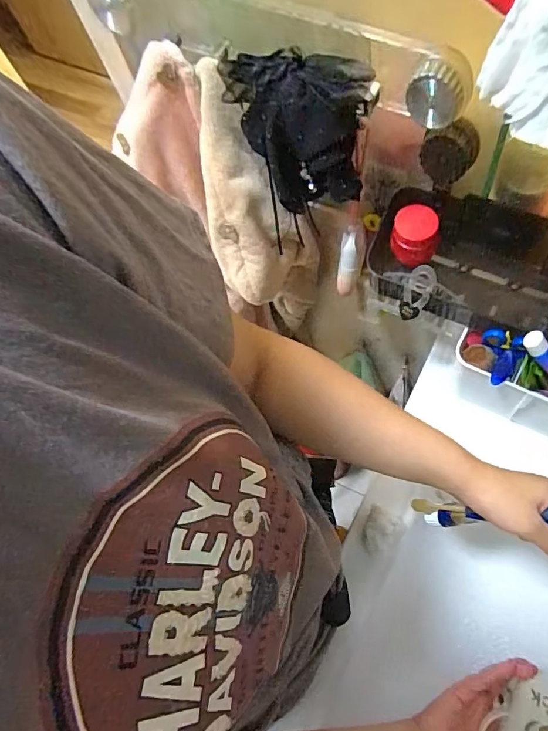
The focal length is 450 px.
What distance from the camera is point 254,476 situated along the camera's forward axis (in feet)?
0.926

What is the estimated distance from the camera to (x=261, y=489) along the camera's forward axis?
287 mm

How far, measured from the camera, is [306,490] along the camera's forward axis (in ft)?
1.247

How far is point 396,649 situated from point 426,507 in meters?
0.281

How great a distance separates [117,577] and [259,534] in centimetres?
9.9

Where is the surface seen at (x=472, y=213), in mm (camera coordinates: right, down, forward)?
(231, -165, 522)

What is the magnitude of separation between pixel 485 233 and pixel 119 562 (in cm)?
50.5

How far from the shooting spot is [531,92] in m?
0.257

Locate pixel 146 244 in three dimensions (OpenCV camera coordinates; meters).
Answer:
(-0.061, -0.057, 0.270)

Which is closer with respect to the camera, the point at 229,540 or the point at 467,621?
the point at 229,540

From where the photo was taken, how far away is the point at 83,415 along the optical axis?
20.0 centimetres

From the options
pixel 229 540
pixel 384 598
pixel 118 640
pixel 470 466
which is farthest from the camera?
pixel 384 598

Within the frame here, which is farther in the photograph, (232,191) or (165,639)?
(232,191)

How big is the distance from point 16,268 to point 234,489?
0.464 ft

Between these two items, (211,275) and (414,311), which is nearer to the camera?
(211,275)

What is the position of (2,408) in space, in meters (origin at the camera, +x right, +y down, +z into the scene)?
(-0.096, 0.020, 0.189)

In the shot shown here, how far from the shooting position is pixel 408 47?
428mm

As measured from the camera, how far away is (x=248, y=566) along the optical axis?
27.0cm

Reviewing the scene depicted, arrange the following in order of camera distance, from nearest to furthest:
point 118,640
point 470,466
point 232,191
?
point 118,640, point 470,466, point 232,191

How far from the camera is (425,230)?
0.513 meters

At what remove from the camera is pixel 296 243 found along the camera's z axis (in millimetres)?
623

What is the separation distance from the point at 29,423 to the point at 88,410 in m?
0.020

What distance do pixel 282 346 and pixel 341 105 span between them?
21.6cm
